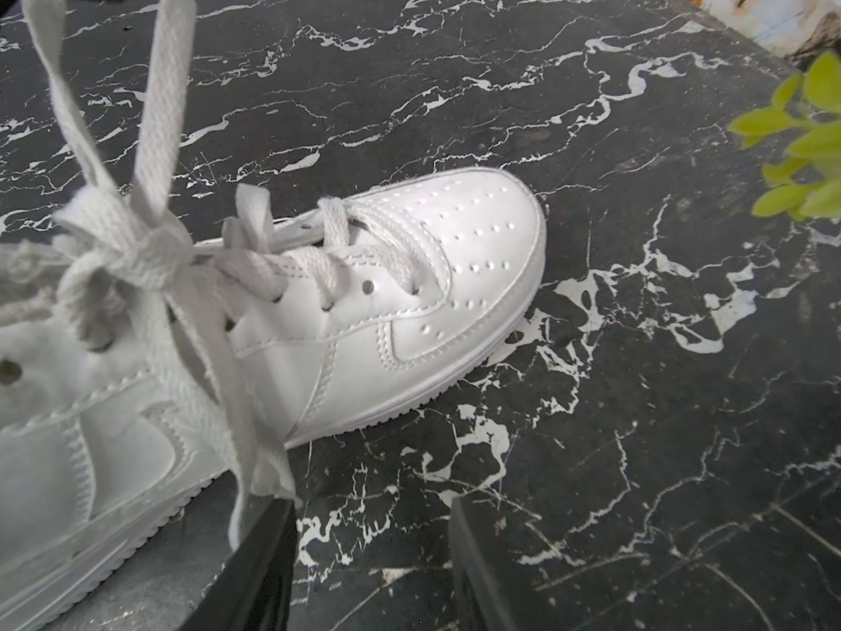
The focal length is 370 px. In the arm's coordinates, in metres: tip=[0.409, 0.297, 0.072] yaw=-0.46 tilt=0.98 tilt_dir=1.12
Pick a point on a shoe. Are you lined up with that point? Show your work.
Shoe: pixel (84, 372)
Going straight down, the gripper lands at: (373, 522)
Gap right in the image: about -0.060 m
Gap up in the image: about 0.023 m
Image right, in the arm's axes = (cos(yaw), sin(yaw)) = (cos(-0.46), sin(-0.46)) = (0.896, -0.444)
Image up, in the arm's axes = (-sin(yaw), cos(yaw)) = (0.444, 0.896)
Move = gap right * image right + gap up * image up = -0.060 * (0.896, -0.444) + 0.023 * (0.444, 0.896) = (-0.044, 0.047) m
Target = tip + move = (0.409, 0.297) + (-0.044, 0.047) = (0.365, 0.344) m
Length of the move = sqrt((-0.044)^2 + 0.047^2) = 0.064 m
Lined up (within 0.02 m)? 0.064 >= 0.02, so no
